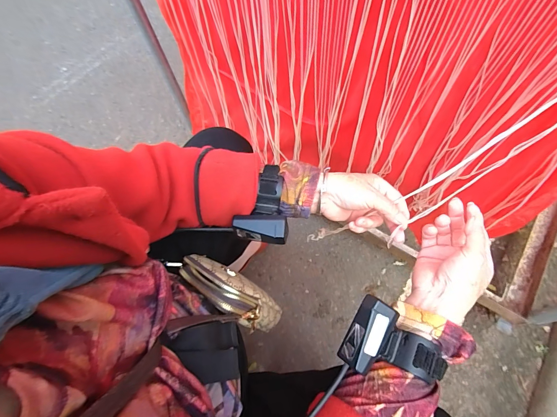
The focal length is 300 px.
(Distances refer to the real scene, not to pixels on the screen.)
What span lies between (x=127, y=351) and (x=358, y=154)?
52.5 centimetres

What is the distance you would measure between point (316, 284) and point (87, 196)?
675 millimetres

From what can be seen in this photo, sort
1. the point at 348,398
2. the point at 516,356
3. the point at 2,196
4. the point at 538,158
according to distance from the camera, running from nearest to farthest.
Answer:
the point at 2,196
the point at 348,398
the point at 538,158
the point at 516,356

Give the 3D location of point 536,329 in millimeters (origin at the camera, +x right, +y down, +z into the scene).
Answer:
(591, 276, 693)

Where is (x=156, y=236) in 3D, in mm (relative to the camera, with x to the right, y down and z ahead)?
(-152, 34, 376)

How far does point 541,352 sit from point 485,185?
0.528 metres

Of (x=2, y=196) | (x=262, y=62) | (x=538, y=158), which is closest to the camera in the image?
(x=2, y=196)

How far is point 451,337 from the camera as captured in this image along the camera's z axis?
0.967 feet

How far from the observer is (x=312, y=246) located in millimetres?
826

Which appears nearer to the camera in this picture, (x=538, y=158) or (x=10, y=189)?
(x=10, y=189)

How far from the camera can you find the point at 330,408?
27.9 centimetres

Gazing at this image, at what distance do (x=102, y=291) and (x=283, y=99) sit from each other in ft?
1.592

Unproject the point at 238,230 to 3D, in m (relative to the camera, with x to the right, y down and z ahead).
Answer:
(-0.051, 0.028, 0.385)

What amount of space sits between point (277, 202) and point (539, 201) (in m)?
0.316

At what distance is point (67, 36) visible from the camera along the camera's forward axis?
1313 mm

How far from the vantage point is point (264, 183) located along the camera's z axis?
382 mm

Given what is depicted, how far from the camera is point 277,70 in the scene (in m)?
0.545

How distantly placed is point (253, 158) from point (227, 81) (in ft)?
2.060

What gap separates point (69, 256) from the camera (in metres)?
0.207

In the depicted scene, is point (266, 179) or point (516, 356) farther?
point (516, 356)

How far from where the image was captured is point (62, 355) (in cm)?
19.6

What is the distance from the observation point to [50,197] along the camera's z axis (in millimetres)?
178

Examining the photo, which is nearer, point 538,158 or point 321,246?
point 538,158
